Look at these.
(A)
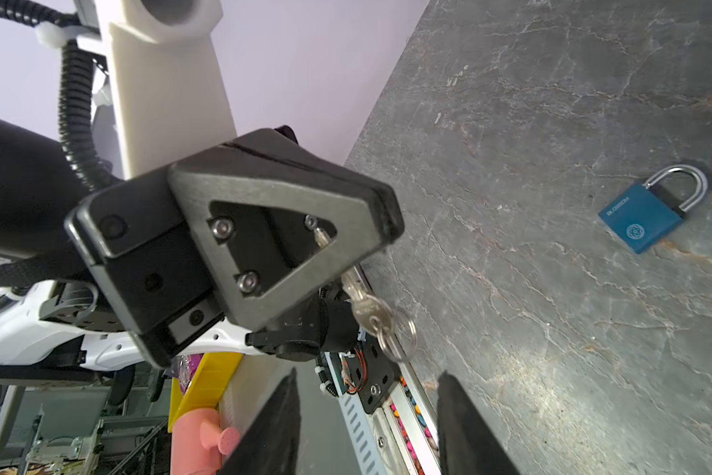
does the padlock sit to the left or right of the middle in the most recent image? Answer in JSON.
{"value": "right"}

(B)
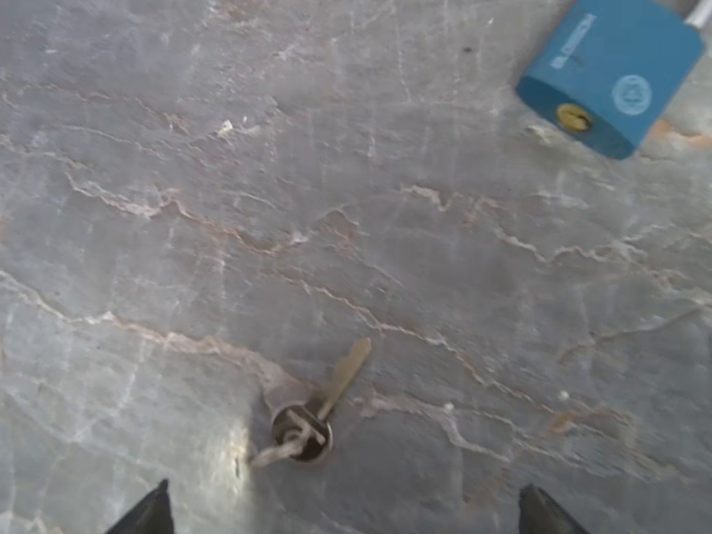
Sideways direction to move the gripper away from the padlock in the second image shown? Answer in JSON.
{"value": "left"}

